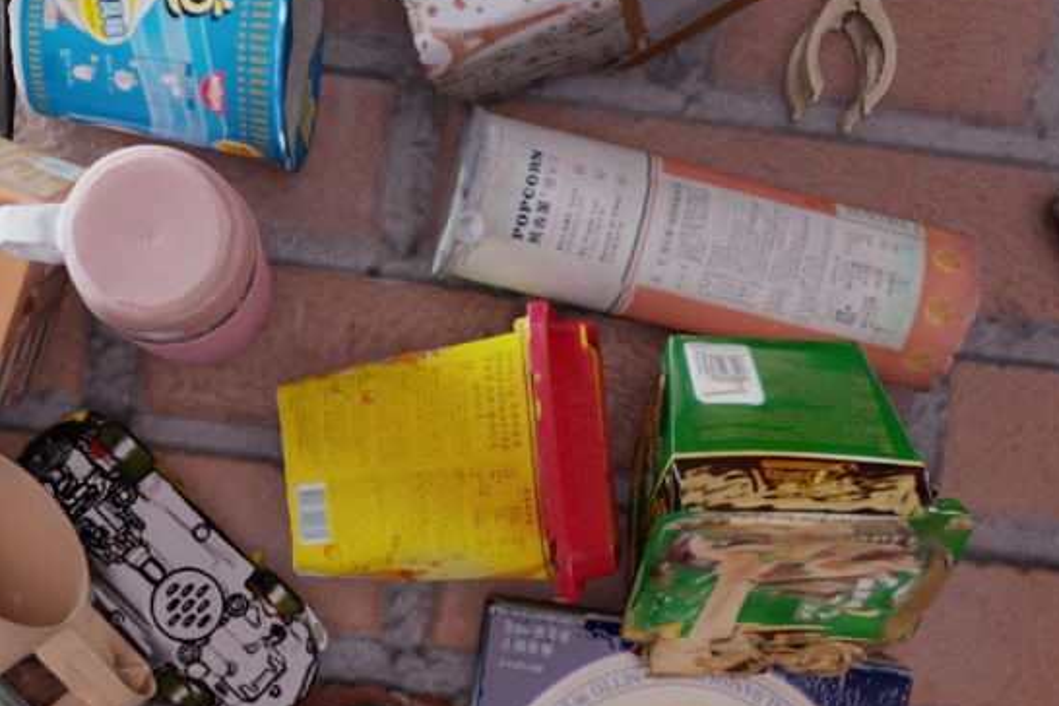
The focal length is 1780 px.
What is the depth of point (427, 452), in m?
0.652
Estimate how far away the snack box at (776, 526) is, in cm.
69.8
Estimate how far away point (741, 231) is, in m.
0.696
